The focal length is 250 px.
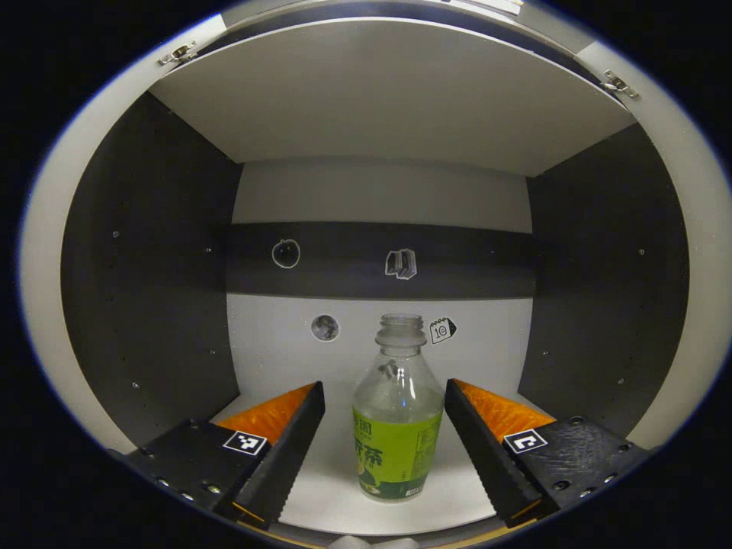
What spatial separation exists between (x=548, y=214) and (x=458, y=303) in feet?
0.678

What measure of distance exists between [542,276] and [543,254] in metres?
0.038

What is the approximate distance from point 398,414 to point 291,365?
9.84 inches

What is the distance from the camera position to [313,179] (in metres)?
0.317

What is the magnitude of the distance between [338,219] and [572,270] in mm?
320

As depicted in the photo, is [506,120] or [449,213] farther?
[449,213]

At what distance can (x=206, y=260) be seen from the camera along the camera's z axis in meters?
0.268

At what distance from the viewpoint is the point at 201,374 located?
0.237 meters

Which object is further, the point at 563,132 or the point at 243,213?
the point at 243,213

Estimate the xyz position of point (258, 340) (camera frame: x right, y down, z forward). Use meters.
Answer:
(-0.156, 0.105, 0.318)

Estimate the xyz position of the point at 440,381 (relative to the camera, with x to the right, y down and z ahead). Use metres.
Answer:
(0.107, 0.181, 0.322)

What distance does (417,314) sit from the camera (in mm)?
319

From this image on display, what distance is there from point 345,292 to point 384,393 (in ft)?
0.680

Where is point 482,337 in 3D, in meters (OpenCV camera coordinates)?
(0.168, 0.105, 0.322)

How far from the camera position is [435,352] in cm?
32.1

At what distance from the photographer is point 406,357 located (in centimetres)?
12.9

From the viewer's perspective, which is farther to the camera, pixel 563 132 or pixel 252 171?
pixel 252 171

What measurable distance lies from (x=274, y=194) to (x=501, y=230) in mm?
334

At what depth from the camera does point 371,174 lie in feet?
1.044

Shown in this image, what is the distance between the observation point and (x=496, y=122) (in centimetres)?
19.2

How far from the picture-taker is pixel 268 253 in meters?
0.316
